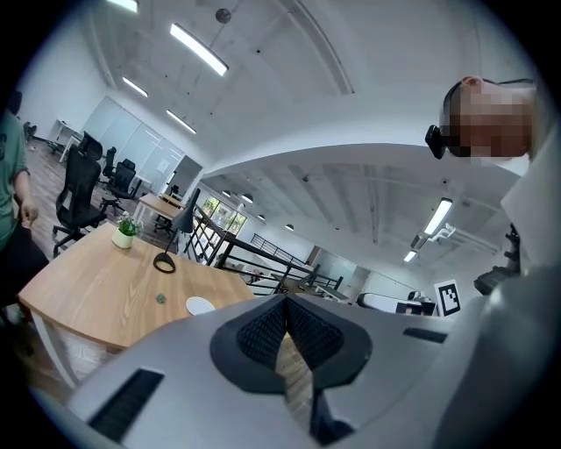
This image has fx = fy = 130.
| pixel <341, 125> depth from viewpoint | 110 cm |
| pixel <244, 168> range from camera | 241 cm |
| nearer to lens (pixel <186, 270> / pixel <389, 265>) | pixel <186, 270> |
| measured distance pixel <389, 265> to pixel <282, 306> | 641 cm |
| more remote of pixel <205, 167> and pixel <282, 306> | pixel <205, 167> |
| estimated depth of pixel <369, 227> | 429 cm |
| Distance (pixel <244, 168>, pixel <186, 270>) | 218 cm |
